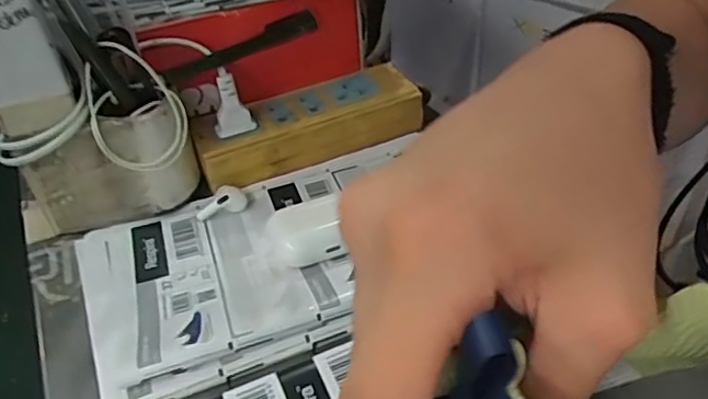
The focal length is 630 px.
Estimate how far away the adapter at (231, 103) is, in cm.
40.1
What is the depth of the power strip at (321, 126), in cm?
43.6
